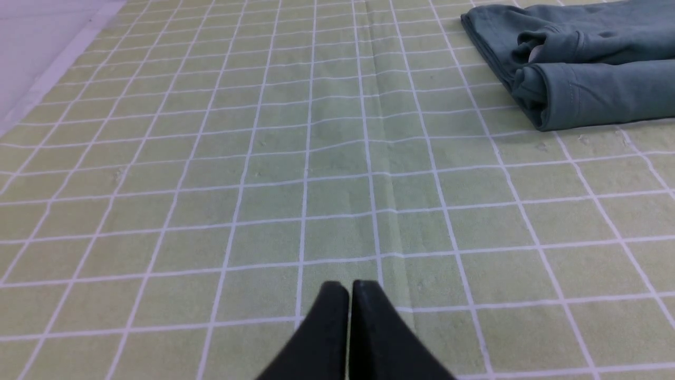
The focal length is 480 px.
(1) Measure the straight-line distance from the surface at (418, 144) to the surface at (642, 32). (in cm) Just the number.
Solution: 19.9
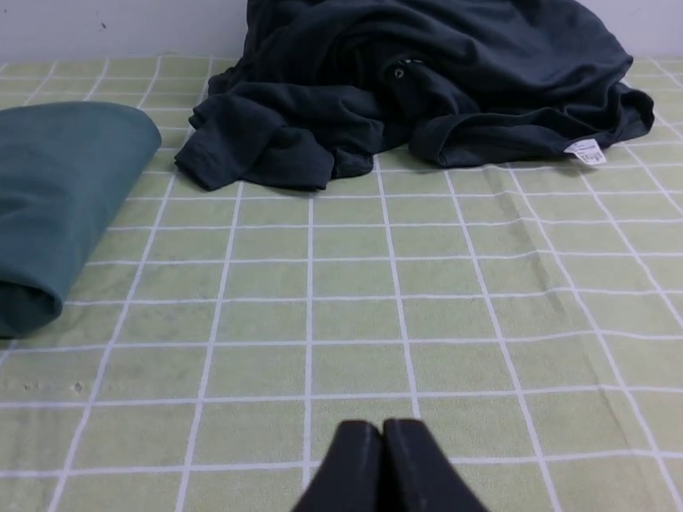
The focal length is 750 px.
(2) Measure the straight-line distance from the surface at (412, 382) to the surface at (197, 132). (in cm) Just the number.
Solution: 25.1
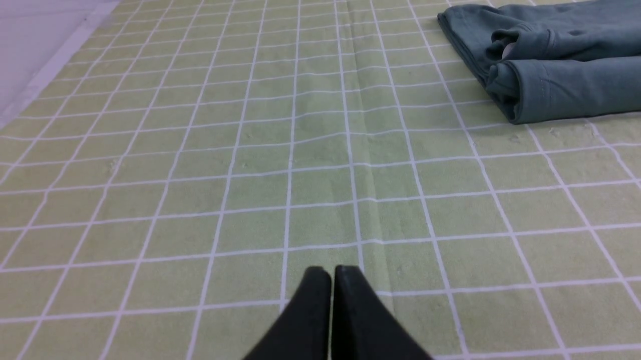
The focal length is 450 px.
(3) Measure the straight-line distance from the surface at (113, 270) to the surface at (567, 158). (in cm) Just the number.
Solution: 32.5
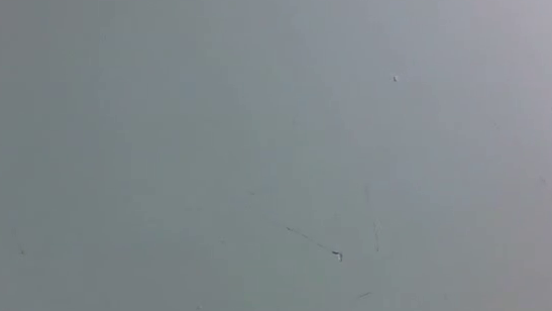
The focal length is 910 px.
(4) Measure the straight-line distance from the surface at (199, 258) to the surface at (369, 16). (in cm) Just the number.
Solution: 22.9
